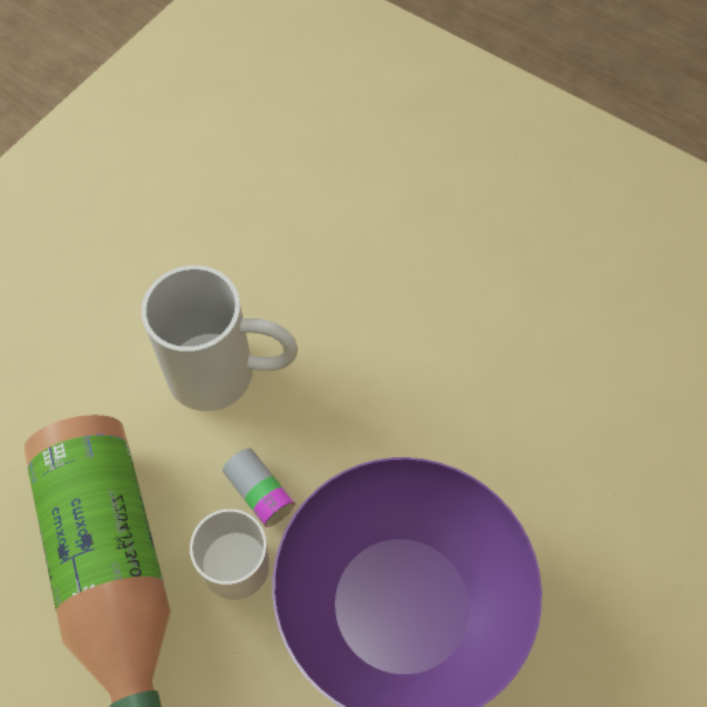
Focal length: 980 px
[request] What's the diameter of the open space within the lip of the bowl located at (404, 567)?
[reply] 15.9 cm
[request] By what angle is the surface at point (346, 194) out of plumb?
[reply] 90°
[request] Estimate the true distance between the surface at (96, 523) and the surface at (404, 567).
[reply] 20.3 cm
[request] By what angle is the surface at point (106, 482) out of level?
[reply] 32°
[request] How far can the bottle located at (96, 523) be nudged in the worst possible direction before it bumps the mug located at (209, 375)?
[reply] 4.5 cm
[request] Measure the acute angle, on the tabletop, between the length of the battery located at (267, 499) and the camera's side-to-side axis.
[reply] 51°
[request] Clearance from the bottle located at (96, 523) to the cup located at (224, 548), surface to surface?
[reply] 2.2 cm
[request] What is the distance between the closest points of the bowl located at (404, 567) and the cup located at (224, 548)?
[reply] 1.1 cm
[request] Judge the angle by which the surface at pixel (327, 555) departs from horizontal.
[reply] 45°
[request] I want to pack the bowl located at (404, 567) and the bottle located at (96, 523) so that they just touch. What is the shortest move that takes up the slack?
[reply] 6.9 cm
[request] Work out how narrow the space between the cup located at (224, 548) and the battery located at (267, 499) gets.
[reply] 0.7 cm
